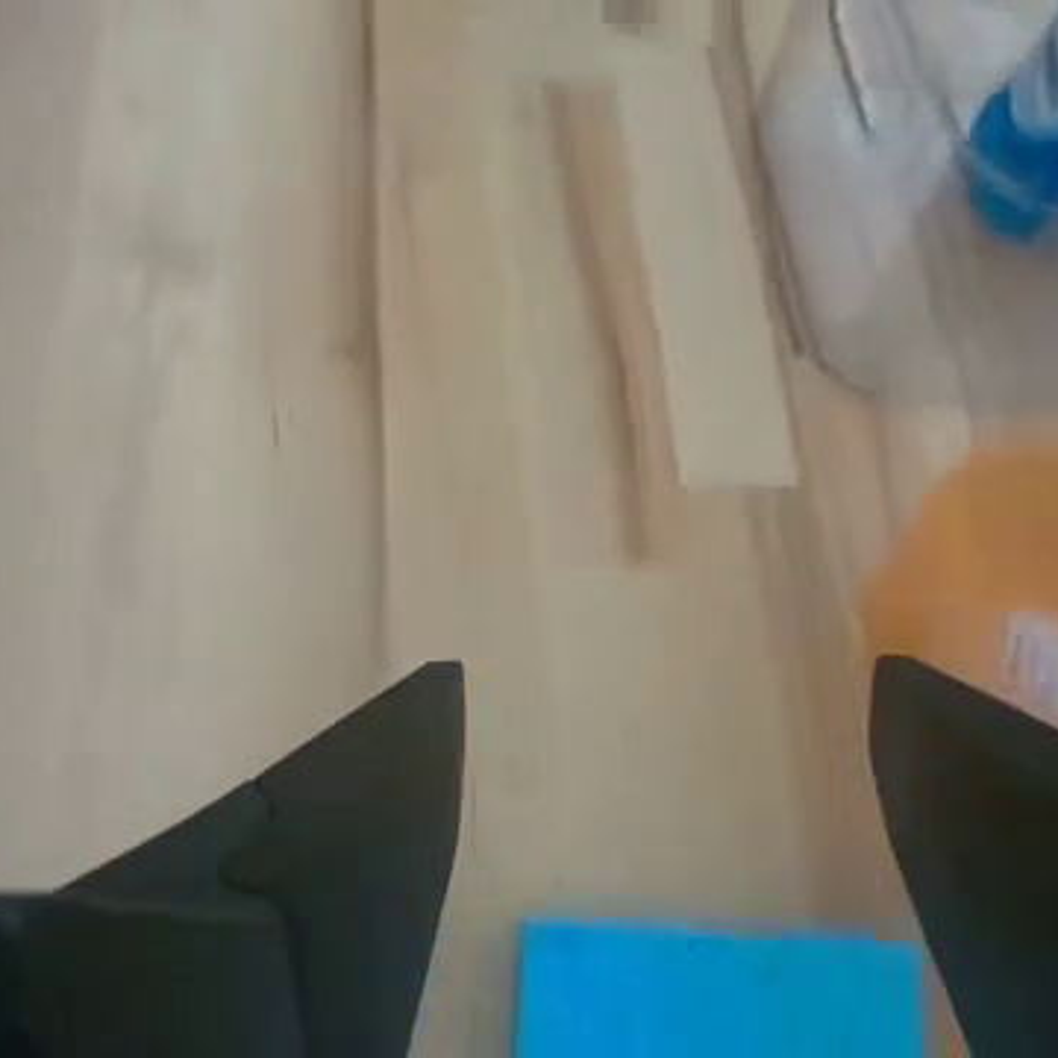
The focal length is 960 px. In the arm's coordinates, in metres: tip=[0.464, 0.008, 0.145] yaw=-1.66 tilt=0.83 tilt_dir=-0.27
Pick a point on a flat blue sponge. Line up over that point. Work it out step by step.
Flat blue sponge: pixel (718, 985)
Spot straight below the gripper: (509, 869)
Offset right in the image ≈ 0.051 m
Offset up in the image ≈ -0.028 m
Image right, in the arm's axes = (cos(yaw), sin(yaw)) = (cos(-1.66), sin(-1.66)) = (-0.089, -0.996)
Image up, in the arm's axes = (-sin(yaw), cos(yaw)) = (0.996, -0.089)
Move = offset right × image right + offset up × image up = 0.051 × (-0.089, -0.996) + (-0.028) × (0.996, -0.089) = (-0.032, -0.048) m
Goal = tip + move = (0.464, 0.008) + (-0.032, -0.048) = (0.432, -0.040) m
Distance to move = √((-0.032)² + (-0.048)²) = 0.058 m
Lined up already (within 0.02 m)? 0.058 ≥ 0.02, so no
